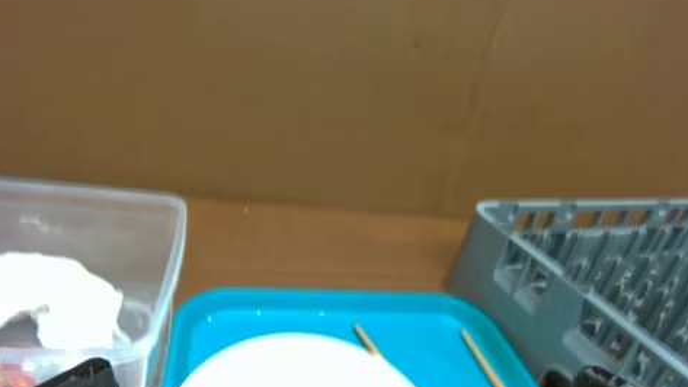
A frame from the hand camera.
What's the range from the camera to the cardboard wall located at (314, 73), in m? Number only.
0.588
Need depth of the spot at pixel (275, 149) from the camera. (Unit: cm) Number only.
61.9
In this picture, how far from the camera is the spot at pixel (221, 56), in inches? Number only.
22.1
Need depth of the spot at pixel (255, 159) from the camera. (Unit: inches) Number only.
24.4
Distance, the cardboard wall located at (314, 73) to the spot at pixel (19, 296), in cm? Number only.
38.9
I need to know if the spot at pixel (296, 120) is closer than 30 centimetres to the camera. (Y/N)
N
